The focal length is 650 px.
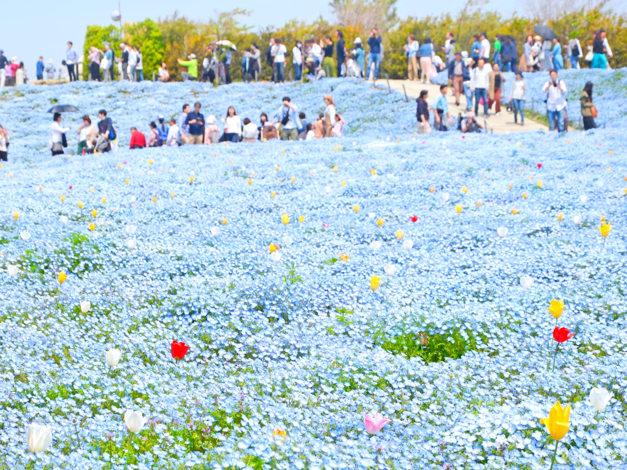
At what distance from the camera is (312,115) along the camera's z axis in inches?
1145

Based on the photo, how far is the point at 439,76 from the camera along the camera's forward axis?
108ft

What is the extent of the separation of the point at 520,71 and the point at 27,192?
2689cm

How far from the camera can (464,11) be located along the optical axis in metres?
48.2

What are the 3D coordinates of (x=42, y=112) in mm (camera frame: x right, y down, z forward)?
(-13986, -6322, 33675)

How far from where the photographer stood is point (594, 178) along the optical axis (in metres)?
12.9

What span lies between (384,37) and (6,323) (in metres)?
60.5

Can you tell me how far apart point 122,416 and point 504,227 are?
18.5ft

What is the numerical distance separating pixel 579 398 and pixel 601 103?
2407 cm

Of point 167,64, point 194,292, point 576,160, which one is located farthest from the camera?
point 167,64

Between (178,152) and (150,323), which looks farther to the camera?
(178,152)

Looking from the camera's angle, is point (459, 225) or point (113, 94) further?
point (113, 94)

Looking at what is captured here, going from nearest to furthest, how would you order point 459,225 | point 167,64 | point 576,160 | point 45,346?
point 45,346
point 459,225
point 576,160
point 167,64

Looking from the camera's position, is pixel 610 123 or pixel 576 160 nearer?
pixel 576 160

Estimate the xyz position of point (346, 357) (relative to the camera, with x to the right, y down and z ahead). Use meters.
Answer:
(0.29, 1.07, 5.72)

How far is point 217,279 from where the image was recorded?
7.58 metres

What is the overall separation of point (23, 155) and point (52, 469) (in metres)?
24.5

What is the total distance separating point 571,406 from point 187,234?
642 centimetres

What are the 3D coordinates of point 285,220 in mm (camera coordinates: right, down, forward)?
(-373, -196, 8610)

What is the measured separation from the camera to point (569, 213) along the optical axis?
1039cm

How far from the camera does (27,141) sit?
2817cm

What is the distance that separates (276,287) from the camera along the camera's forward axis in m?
7.19

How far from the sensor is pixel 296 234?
378 inches
